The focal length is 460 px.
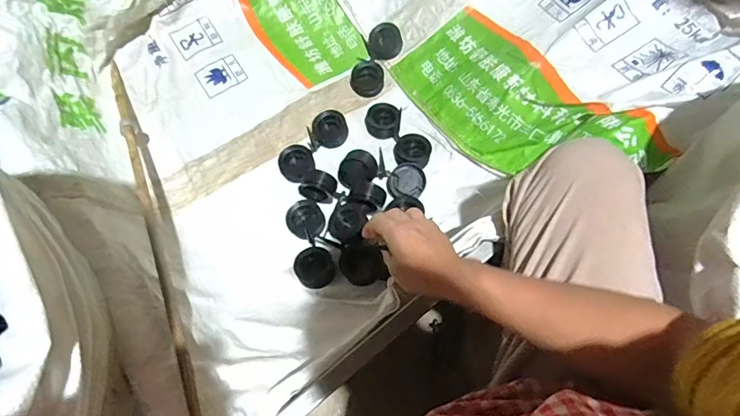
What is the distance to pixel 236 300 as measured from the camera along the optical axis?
68.8cm

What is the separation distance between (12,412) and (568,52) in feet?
2.511

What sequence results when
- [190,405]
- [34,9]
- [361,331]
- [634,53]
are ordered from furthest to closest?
1. [34,9]
2. [634,53]
3. [361,331]
4. [190,405]

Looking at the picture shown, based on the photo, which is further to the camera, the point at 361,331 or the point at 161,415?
the point at 361,331

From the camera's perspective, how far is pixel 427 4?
840 mm

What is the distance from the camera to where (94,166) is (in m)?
0.718

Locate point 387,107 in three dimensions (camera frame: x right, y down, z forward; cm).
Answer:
(3.0, -17.1, 78.1)

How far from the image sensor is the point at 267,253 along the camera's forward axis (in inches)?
28.79

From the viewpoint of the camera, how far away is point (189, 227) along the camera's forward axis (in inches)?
29.04

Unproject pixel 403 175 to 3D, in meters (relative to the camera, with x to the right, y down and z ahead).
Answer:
(0.054, -0.052, 0.727)

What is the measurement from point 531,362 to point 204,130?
2.142 ft

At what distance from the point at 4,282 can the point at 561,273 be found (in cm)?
44.1

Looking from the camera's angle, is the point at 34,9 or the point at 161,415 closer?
the point at 161,415

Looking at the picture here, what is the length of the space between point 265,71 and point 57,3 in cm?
34.7

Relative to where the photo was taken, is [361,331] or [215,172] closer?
[361,331]

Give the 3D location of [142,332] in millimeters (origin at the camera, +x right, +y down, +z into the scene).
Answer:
(-272, 149, 547)

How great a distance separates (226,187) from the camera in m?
0.777

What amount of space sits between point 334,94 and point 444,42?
0.220m

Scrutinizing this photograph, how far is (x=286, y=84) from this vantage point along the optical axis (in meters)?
0.839

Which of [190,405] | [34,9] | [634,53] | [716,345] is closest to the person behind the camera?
[716,345]

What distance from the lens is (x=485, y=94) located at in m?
0.744

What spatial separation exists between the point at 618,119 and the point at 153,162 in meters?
0.729

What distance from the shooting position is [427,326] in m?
0.760
